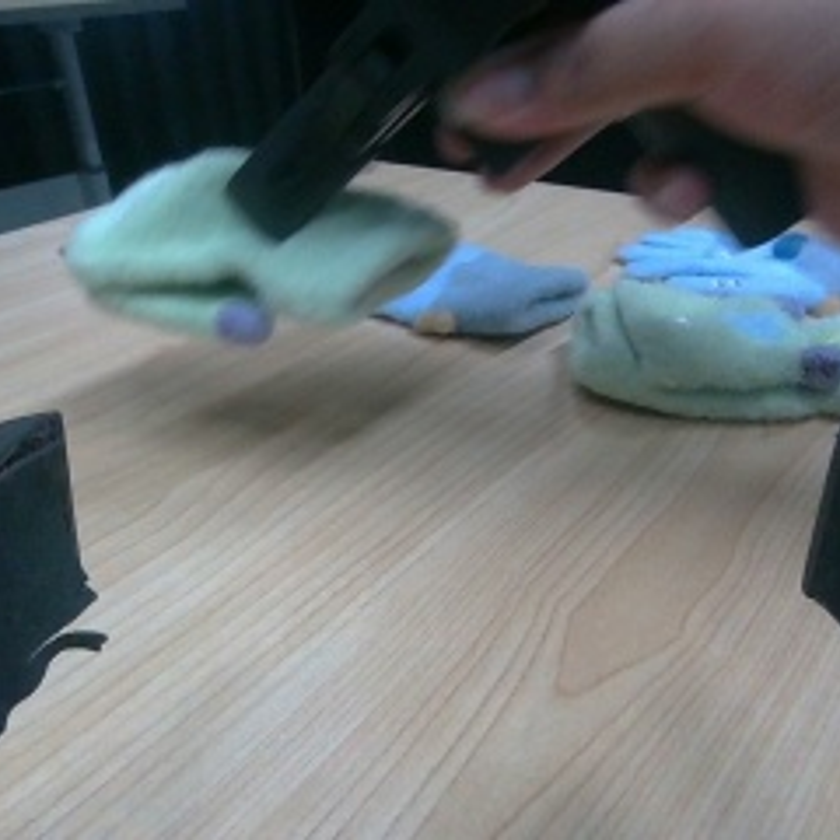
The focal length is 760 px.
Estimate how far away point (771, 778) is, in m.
0.141
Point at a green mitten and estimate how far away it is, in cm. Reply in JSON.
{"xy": [173, 260], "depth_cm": 22.5}
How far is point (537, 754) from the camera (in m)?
0.148
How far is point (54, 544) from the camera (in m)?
0.084
